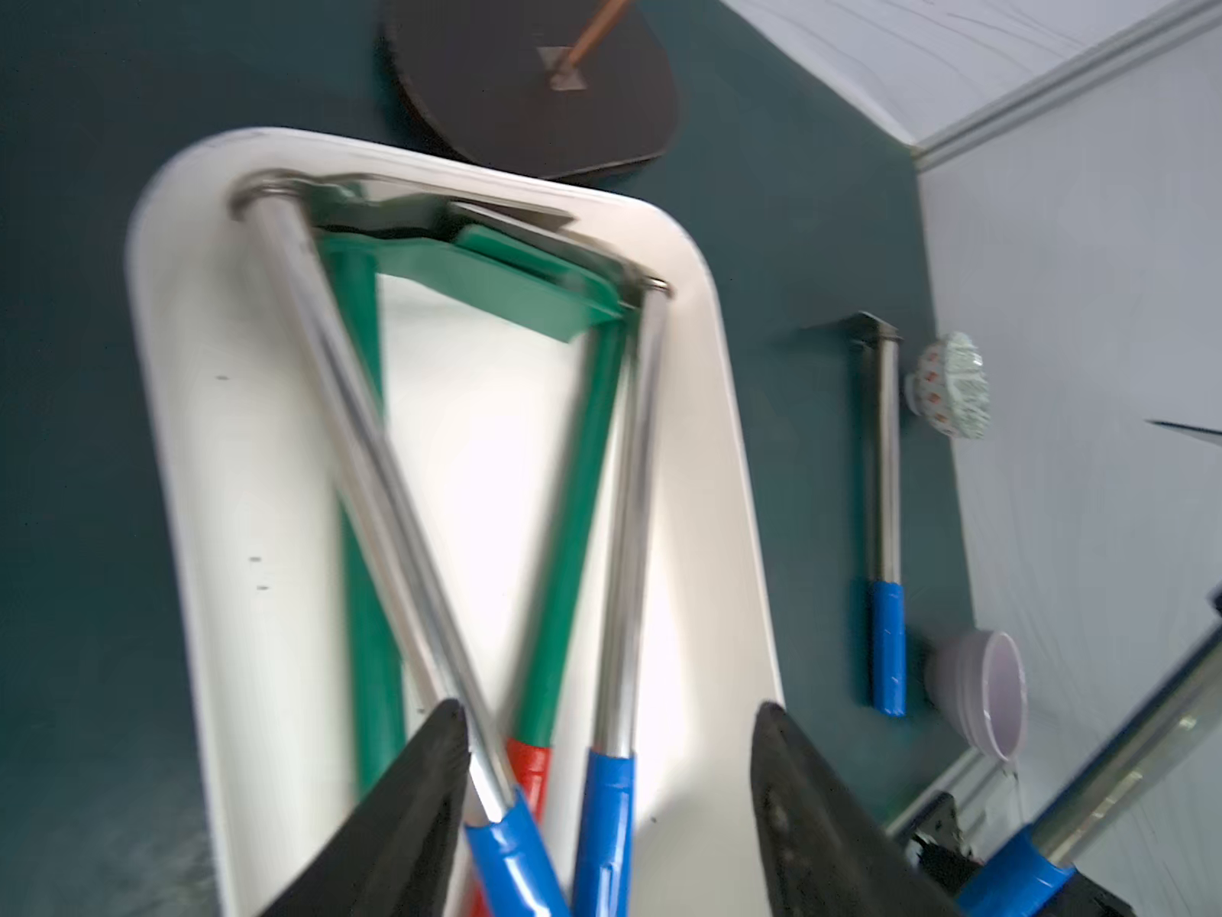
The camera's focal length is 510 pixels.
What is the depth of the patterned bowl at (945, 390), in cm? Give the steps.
True span ≈ 10.1 cm
Opposite edges: (946, 335), (946, 434)
Span in pixels = 434 - 335 = 99 px
Distance = focal length * true span / span in pixels = 510 * 10.1 / 99 = 52.0 cm
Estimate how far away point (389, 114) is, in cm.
27.1
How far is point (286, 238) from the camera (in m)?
0.187
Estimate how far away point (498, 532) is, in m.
0.276
